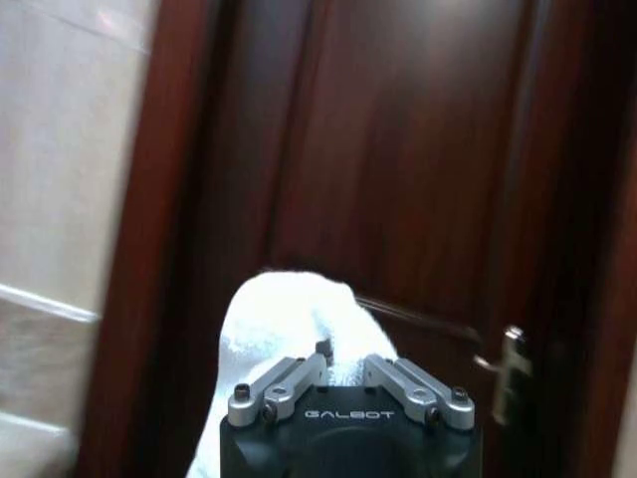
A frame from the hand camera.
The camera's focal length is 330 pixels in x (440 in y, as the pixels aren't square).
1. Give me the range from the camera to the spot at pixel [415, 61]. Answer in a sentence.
Seen from the camera, the spot at pixel [415, 61] lies at a depth of 24.6 inches.
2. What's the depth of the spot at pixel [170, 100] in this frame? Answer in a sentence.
The camera's distance to the spot at pixel [170, 100] comes out to 19.6 inches.
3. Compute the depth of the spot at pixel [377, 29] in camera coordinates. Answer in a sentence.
The depth of the spot at pixel [377, 29] is 24.6 inches.
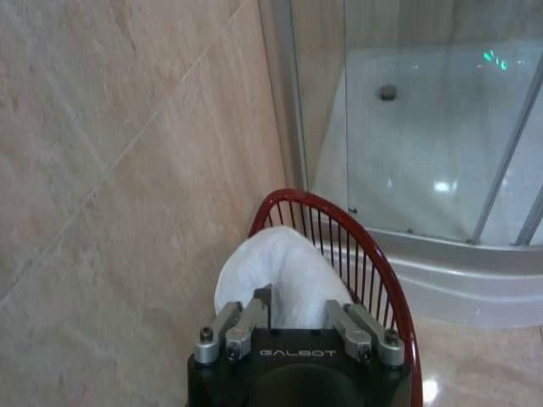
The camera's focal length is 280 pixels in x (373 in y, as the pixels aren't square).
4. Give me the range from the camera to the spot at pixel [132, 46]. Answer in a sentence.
Seen from the camera, the spot at pixel [132, 46] lies at a depth of 9.1 inches.
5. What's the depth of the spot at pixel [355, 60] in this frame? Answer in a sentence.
The camera's distance to the spot at pixel [355, 60] comes out to 18.5 inches.
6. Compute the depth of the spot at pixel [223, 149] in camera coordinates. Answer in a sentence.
The depth of the spot at pixel [223, 149] is 15.0 inches.
